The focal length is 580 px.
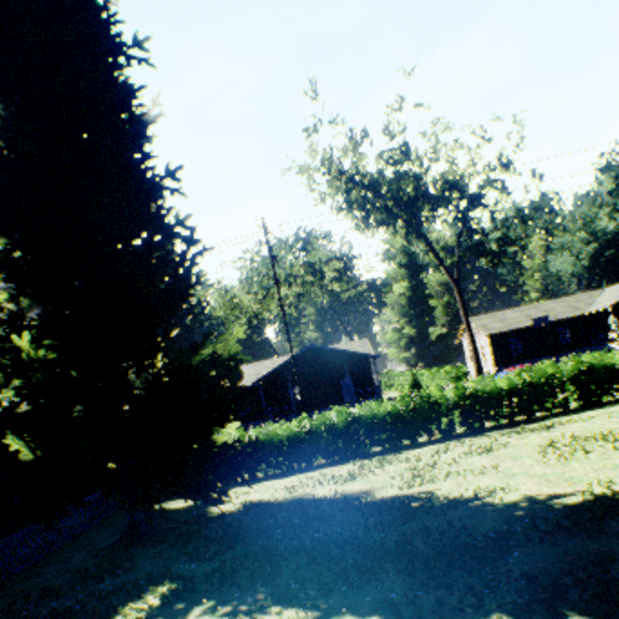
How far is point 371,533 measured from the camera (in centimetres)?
1214

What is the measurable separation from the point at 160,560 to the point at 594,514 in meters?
10.1

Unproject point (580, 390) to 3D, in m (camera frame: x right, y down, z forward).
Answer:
(11.61, 3.58, 24.17)

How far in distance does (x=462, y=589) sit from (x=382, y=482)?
943 cm

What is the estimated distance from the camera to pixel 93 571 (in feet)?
46.4

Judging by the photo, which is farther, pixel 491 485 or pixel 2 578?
pixel 2 578

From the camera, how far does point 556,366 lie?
24.3 meters

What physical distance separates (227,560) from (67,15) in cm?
1572

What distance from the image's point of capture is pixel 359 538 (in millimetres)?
11927

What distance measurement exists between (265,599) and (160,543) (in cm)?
721

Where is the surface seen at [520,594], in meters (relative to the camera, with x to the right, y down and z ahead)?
(2.97, 4.02, 7.50)

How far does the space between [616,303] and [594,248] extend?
2242 cm

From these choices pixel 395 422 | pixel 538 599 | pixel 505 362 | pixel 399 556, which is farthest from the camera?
pixel 505 362

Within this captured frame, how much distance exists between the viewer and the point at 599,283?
260 ft

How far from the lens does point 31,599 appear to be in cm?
1266

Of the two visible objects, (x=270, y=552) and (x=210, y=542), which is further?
(x=210, y=542)

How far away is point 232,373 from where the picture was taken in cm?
1585

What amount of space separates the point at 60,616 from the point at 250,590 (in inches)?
164

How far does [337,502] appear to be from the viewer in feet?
52.5

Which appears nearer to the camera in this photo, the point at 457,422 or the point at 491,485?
the point at 491,485

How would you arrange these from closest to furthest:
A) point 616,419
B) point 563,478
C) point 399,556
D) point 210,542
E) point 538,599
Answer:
1. point 538,599
2. point 399,556
3. point 563,478
4. point 210,542
5. point 616,419

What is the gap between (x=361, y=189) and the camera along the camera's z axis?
44965 millimetres

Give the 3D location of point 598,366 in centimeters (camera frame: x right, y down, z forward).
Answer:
(1232, 257, 2418)
